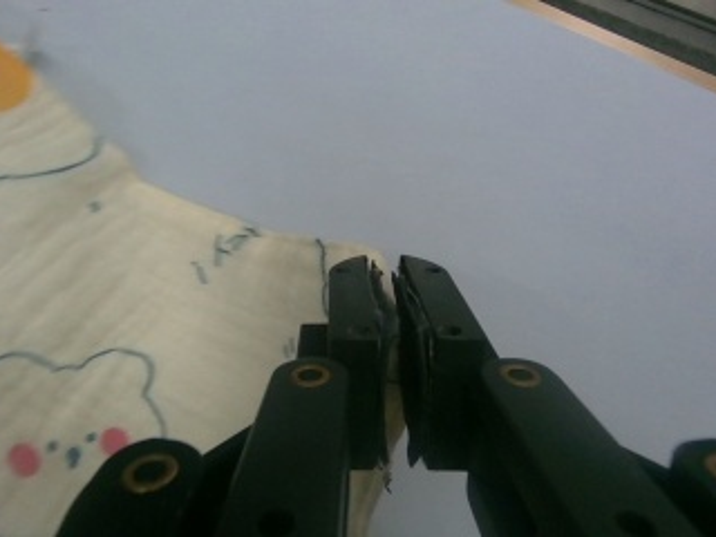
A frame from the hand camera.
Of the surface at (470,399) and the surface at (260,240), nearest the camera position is the surface at (470,399).
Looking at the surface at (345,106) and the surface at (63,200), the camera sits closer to the surface at (63,200).
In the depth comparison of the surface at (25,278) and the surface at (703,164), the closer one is the surface at (25,278).
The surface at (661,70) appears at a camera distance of 22.8 centimetres.
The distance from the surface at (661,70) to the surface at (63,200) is 25.8 centimetres.
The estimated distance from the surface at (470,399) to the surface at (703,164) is 19.4 centimetres.
